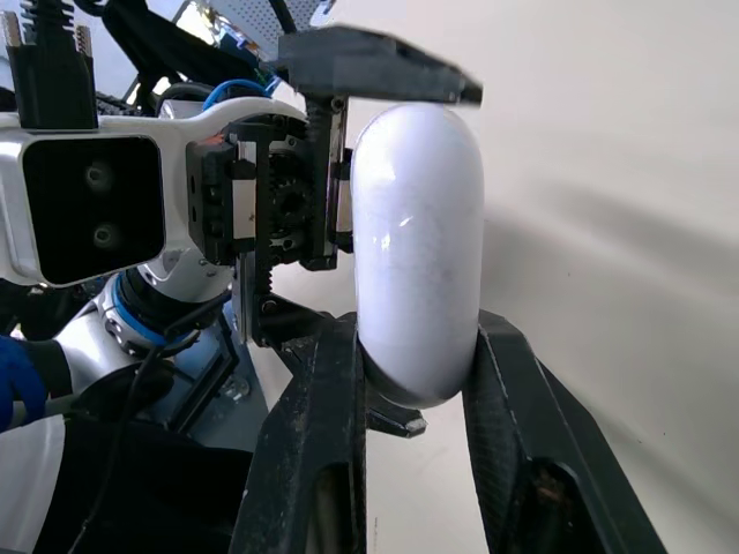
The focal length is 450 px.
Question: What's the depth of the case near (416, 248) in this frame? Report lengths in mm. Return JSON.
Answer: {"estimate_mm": 69}

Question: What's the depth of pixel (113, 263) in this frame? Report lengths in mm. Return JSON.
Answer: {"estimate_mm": 143}

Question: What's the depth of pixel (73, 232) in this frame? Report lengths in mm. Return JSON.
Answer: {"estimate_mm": 131}

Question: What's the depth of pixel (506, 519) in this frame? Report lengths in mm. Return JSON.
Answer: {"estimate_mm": 64}

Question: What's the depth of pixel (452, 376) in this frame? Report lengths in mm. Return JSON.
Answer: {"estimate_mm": 75}

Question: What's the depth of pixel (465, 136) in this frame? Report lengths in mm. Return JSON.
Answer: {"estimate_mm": 71}

